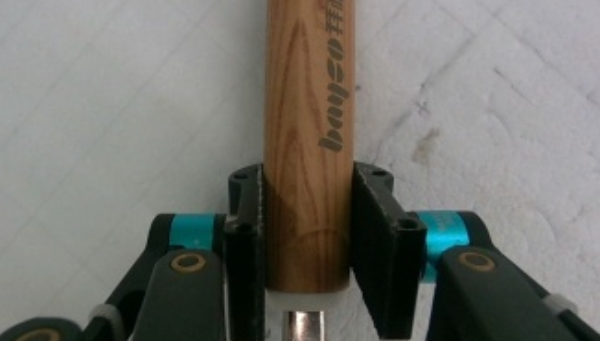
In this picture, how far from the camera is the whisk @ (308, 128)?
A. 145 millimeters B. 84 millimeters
B. 84 millimeters
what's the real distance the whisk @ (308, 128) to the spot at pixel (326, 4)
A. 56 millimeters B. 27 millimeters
B. 27 millimeters
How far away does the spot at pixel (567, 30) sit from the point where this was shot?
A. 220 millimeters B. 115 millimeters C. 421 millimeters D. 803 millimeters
B. 115 millimeters
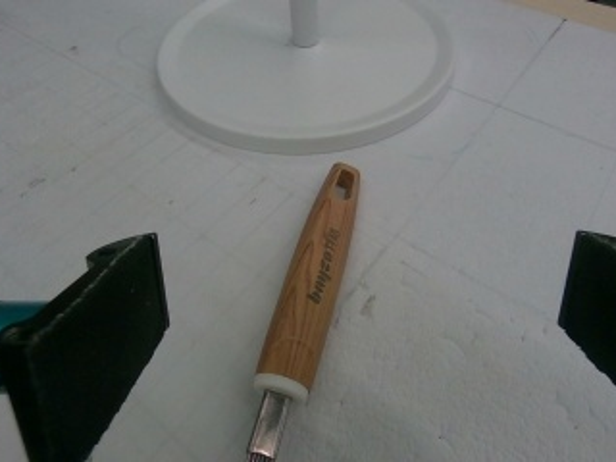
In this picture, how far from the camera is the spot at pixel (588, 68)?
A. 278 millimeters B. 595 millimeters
A. 278 millimeters
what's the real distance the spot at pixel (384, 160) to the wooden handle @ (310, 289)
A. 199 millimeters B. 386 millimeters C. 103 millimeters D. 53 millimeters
C. 103 millimeters
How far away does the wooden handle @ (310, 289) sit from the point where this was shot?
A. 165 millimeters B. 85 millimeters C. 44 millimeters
A. 165 millimeters
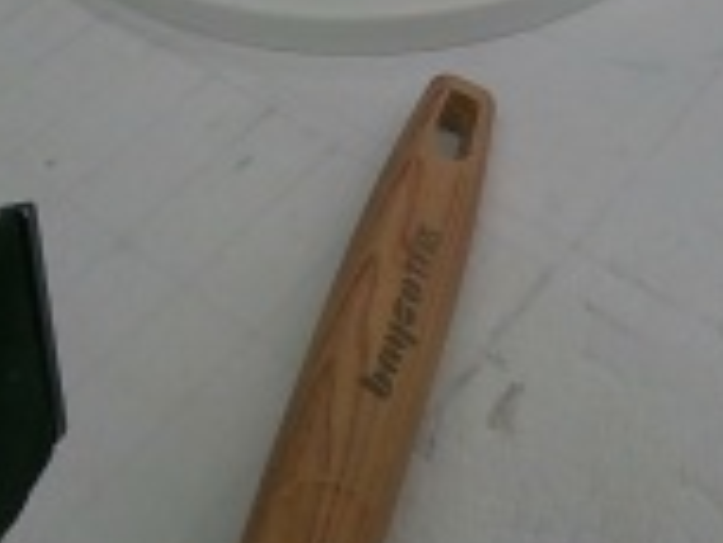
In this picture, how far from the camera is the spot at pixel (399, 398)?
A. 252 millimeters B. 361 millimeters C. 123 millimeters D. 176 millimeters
D. 176 millimeters
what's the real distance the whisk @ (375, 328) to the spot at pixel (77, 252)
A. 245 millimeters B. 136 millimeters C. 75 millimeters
C. 75 millimeters
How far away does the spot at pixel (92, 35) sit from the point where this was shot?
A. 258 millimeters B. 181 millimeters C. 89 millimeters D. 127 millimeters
A. 258 millimeters
